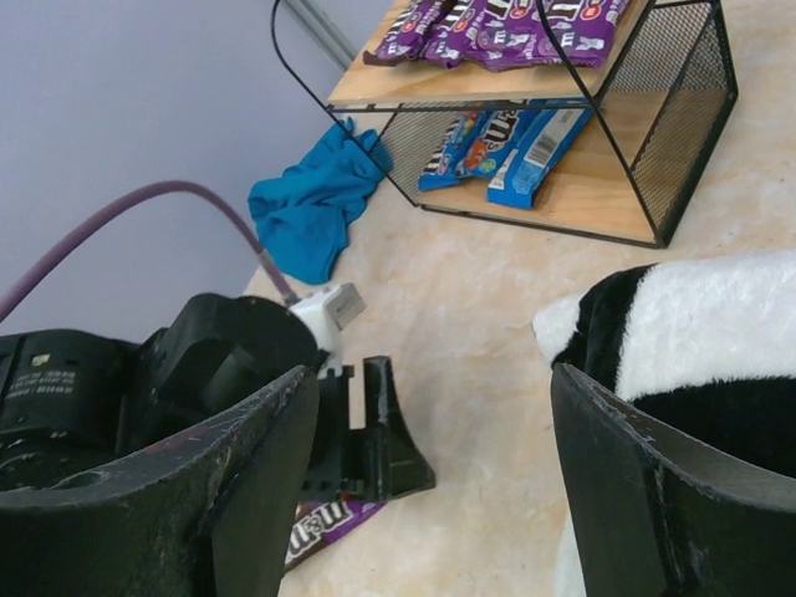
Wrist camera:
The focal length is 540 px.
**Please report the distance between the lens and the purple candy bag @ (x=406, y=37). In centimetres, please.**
42.1 centimetres.

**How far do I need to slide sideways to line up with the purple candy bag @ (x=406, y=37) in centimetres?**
2.8 centimetres left.

